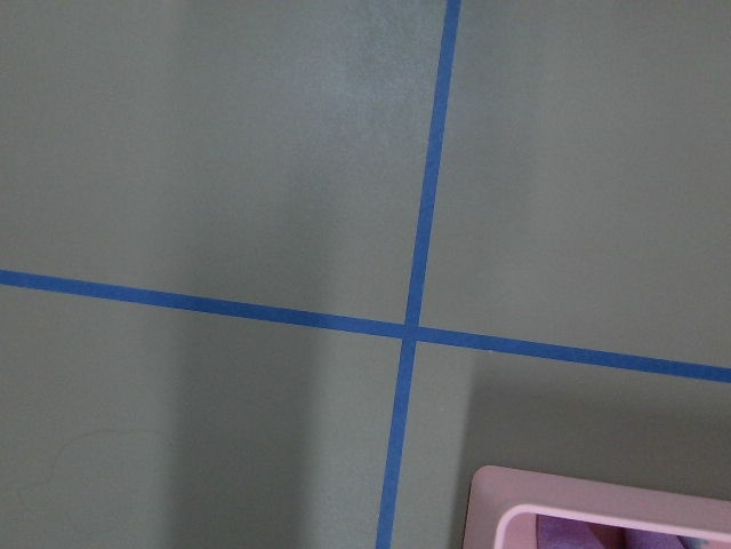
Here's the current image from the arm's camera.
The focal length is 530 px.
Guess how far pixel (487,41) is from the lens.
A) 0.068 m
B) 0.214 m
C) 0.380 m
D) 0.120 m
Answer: C
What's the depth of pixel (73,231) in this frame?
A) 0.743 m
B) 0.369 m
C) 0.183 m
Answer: B
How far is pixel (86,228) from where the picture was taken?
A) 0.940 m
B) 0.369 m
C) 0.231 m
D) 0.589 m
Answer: B
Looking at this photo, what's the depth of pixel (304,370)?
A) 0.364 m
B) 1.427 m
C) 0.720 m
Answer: A
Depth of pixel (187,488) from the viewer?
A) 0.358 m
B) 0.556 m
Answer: A
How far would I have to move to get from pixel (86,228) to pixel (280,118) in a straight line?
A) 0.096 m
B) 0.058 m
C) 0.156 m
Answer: C
